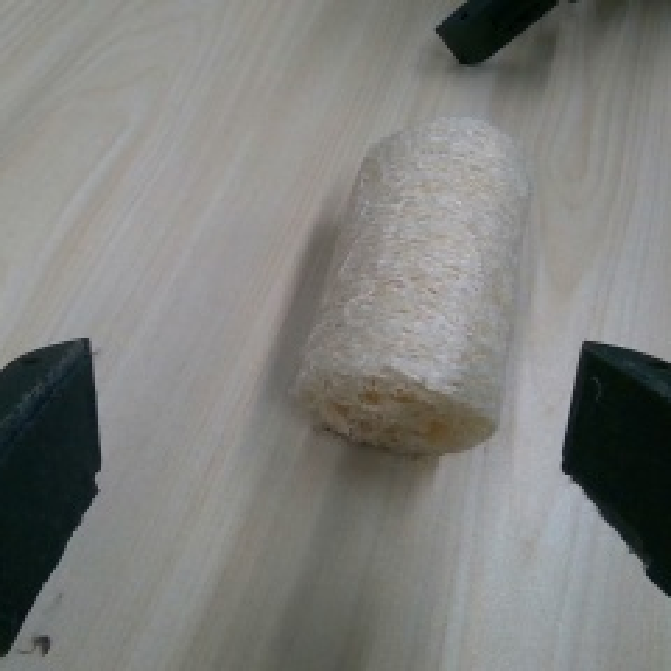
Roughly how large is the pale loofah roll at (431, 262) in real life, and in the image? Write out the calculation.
Physical size: about 8.7 cm
Edges: (385, 448), (467, 120)
Size in the image = sqrt((467 - 385)^2 + (448 - 120)^2) = 338 px
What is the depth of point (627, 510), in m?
0.08
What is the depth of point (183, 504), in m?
0.15
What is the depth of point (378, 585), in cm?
14.7
